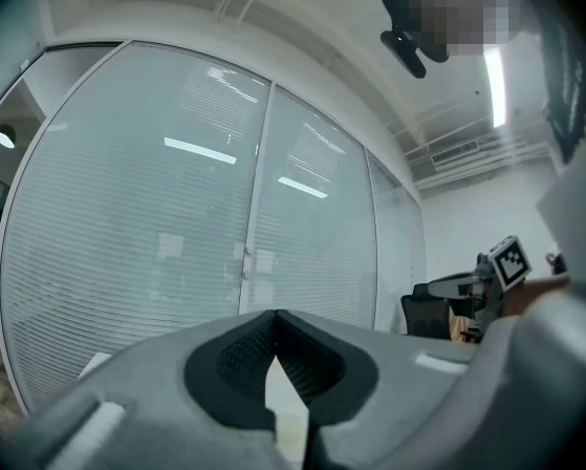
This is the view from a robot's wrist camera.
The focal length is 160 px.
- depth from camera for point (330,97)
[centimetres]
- 133.9 centimetres.
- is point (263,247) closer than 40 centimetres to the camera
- No.
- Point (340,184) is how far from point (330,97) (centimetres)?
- 111.0 centimetres.
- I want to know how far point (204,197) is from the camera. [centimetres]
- 55.5 centimetres.
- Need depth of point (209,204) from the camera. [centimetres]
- 56.2 centimetres.
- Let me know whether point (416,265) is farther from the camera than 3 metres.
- No.
